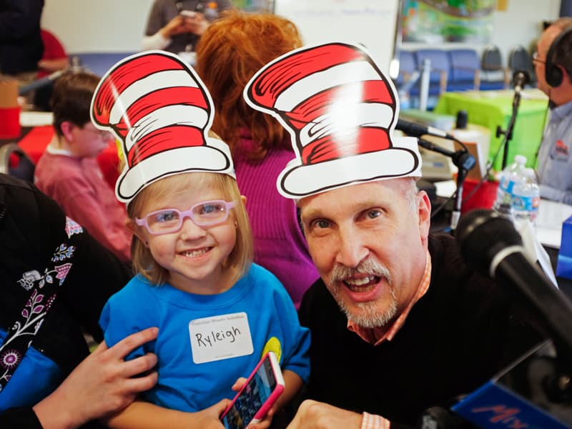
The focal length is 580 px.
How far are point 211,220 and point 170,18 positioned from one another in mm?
2608

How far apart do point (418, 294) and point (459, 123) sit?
3018mm

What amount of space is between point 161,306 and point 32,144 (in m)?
2.15

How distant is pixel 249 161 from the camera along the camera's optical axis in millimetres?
1609

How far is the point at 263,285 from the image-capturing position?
1.27m

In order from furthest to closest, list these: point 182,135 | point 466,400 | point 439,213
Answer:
point 439,213, point 182,135, point 466,400

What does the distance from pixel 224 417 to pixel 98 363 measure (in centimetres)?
28

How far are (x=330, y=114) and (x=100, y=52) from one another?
5579 mm

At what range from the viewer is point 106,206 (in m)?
2.66

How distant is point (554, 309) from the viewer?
448 mm

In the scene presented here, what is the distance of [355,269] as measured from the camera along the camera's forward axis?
0.94 meters

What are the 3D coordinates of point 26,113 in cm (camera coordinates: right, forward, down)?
(-175, 390, -68)

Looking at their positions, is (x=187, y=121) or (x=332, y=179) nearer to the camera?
(x=332, y=179)

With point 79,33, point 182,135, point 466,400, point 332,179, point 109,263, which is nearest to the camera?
point 466,400

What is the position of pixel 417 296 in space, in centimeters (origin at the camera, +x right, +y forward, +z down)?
(23, 103, 15)

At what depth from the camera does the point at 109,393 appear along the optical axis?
112cm

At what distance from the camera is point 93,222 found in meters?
2.49

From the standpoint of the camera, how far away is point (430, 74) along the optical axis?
25.8 ft

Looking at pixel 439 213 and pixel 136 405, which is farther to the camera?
pixel 439 213

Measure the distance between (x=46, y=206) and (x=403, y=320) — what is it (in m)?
0.79

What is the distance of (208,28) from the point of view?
166 cm

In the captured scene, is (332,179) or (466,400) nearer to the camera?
(466,400)

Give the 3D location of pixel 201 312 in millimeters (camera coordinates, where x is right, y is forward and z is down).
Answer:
(-177, 1212, 204)
